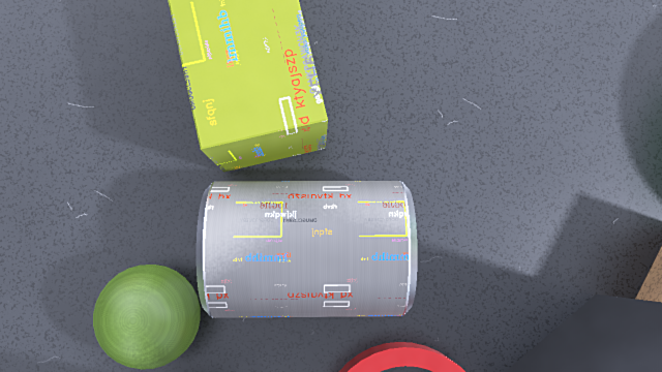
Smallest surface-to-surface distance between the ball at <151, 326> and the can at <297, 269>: 0.6cm
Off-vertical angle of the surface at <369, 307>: 32 degrees
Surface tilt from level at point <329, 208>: 32 degrees
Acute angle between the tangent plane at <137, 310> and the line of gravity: 80 degrees
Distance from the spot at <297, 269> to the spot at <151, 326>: 8.2cm
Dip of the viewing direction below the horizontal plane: 83 degrees
